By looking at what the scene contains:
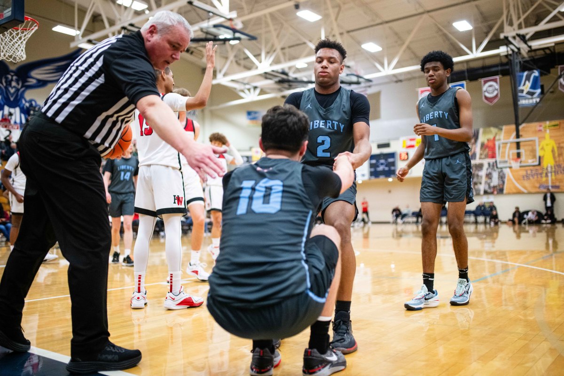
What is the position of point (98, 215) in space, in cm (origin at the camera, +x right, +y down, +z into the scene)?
(-93, 14, 225)

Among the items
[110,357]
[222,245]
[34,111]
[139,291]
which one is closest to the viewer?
[222,245]

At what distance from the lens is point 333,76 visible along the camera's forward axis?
3.06 m

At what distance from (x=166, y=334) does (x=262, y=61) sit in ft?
50.7

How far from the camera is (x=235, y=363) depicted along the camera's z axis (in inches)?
89.6

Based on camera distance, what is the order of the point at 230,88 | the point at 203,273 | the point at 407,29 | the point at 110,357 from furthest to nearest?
the point at 230,88, the point at 407,29, the point at 203,273, the point at 110,357

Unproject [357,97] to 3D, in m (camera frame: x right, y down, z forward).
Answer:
(0.52, -0.62, 3.03)

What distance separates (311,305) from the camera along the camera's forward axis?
173 cm

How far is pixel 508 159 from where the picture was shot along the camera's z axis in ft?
62.5

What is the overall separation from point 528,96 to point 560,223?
679 centimetres

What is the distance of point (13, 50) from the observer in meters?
7.72

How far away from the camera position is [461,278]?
12.4ft

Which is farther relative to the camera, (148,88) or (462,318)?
(462,318)

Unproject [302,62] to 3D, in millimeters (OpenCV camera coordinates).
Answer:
(781, -4802, 16859)

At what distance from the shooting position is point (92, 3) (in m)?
14.6

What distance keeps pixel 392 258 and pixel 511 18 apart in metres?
15.4

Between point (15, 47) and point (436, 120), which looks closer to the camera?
point (436, 120)

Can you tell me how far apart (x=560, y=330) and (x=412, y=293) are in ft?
5.02

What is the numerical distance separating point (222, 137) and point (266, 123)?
4611 mm

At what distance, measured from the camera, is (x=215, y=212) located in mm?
6906

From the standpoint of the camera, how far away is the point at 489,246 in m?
9.07

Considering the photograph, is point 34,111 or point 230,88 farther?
point 230,88

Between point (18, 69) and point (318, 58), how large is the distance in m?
16.5
